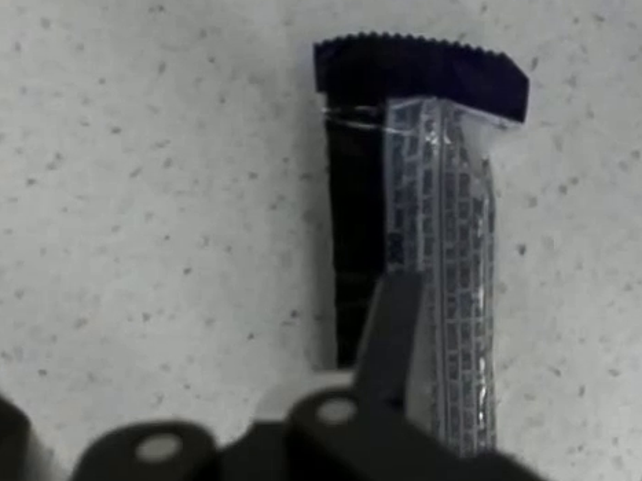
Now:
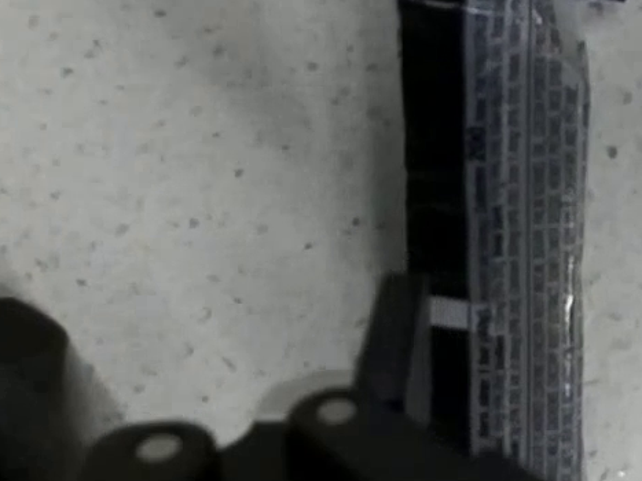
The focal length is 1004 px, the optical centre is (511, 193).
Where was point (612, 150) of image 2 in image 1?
[521, 248]
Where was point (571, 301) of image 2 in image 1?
[484, 386]
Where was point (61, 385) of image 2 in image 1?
[23, 469]
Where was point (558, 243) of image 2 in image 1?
[470, 336]
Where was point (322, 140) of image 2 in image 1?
[262, 241]
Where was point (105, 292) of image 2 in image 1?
[64, 380]
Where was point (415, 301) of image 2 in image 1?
hidden
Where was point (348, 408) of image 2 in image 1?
on the gripper
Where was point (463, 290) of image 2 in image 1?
hidden
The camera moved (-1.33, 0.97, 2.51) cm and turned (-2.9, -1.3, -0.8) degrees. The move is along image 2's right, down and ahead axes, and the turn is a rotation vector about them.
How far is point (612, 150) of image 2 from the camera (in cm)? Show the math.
In image 1: (521, 248)
Lens distortion: small
With the camera's turn undone = (521, 248) rotated by (2.9, 1.3, 0.8) degrees = (543, 197)
Disparity in x = 543 - 612 = -69 px
Pixels from centre = 543 - 511 = 32 px
Depth = (focal length * move right - pixels from centre * move ahead) / disparity = (1004 * (-1.33) - 32 * 2.51) / (-69) = (-1335.32 - 80.32) / (-69) = -1415.64 / (-69) = 20.5 cm
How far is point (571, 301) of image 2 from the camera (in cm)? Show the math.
In image 1: (484, 386)
Lens distortion: small
With the camera's turn undone = (484, 386) rotated by (2.9, 1.3, 0.8) degrees = (505, 333)
Disparity in x = 505 - 571 = -66 px
Pixels from centre = 505 - 511 = -6 px
Depth = (focal length * move right - pixels from centre * move ahead) / disparity = (1004 * (-1.33) - (-6) * 2.51) / (-66) = (-1335.32 - (-15.06)) / (-66) = -1320.26 / (-66) = 20.0 cm
